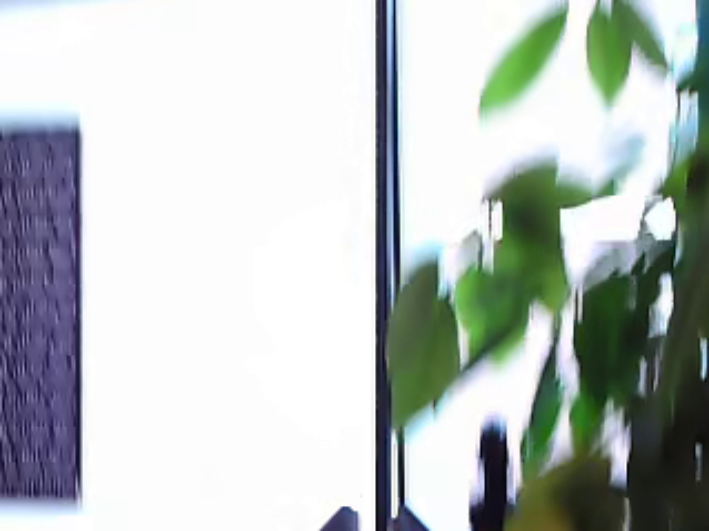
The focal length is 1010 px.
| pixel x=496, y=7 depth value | 574 mm |
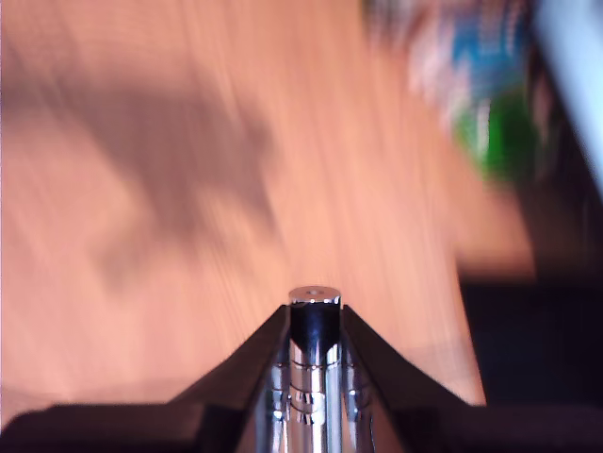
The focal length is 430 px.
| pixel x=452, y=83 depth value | 447 mm |
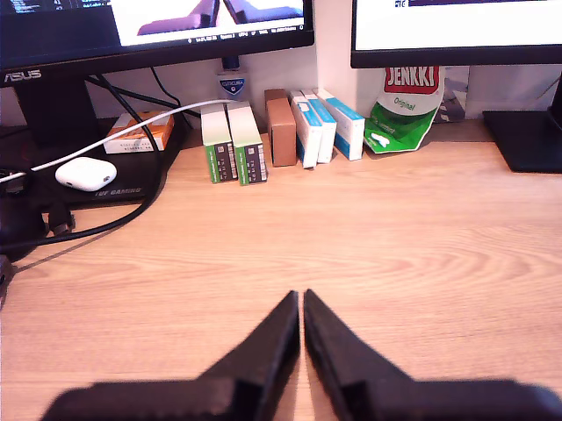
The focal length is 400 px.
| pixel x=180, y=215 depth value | 413 mm |
